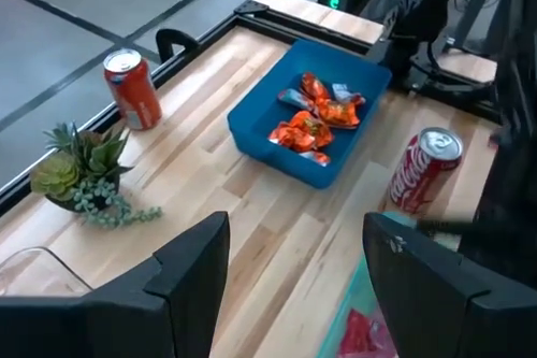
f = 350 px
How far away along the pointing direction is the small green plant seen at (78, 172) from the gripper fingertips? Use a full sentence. Measured along the approach axis, the fingertips are short of the small green plant seen at (78, 172) by 32.7 cm.
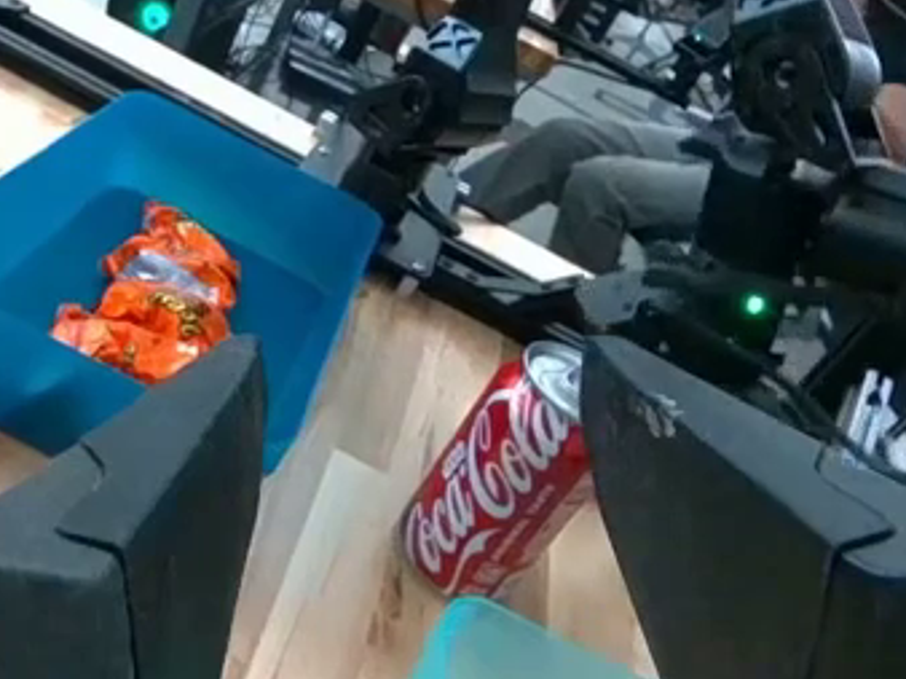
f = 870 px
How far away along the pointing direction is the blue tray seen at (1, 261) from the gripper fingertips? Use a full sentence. Measured along the approach axis, the fingertips are short of the blue tray seen at (1, 261) by 33.3 cm.
